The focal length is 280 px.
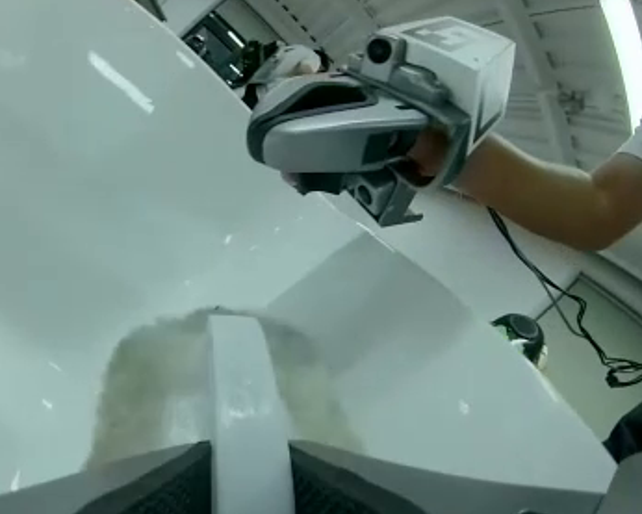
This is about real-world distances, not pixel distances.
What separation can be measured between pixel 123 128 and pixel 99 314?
23.7 centimetres

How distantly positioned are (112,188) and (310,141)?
0.274 m

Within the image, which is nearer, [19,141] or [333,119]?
[333,119]

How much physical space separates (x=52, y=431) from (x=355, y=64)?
0.481m

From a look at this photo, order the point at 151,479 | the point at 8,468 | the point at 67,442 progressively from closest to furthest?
the point at 151,479
the point at 8,468
the point at 67,442

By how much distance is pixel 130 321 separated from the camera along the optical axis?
0.961ft

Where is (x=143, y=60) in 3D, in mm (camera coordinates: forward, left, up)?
(273, 196, 256)

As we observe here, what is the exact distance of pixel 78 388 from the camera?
23.6 cm

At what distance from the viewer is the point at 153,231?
0.309 meters

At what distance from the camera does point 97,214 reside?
0.881ft

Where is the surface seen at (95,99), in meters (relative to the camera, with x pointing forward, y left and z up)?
(0.249, 0.248, 0.204)

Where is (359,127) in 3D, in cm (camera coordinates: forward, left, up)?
(14.9, -2.2, 6.8)

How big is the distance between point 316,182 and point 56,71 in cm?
34.0

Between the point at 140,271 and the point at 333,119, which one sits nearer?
the point at 333,119

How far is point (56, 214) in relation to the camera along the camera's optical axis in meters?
0.240

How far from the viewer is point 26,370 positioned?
0.657ft

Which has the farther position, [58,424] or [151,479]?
[58,424]

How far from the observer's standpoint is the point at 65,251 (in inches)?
9.79

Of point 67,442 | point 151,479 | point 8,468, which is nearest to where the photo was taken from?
point 151,479

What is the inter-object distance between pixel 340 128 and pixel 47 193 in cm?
33.4

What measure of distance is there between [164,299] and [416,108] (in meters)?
0.331

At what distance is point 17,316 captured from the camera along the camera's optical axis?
0.210 meters

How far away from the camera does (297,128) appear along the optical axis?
0.456ft
